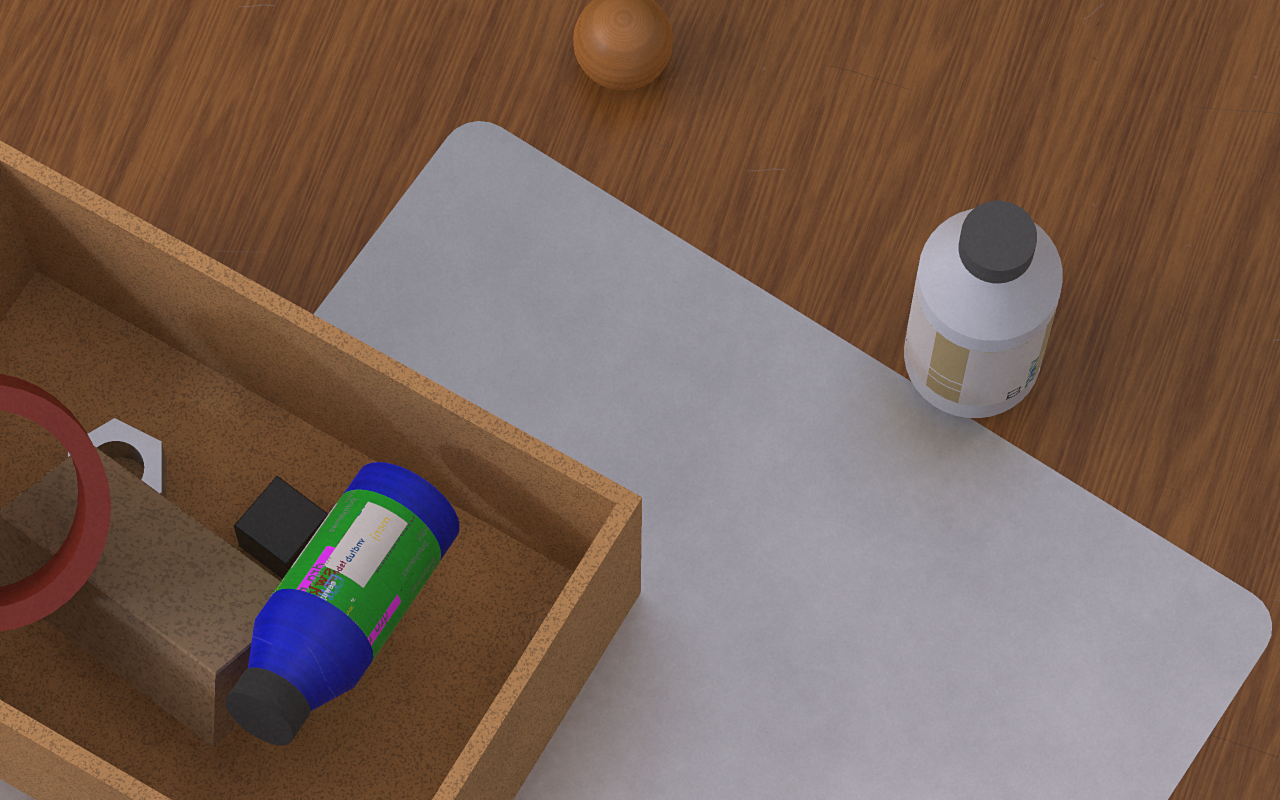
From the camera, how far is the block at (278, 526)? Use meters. 1.65m.
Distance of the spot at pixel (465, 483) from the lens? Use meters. 1.65m.
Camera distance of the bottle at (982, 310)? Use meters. 1.61m.
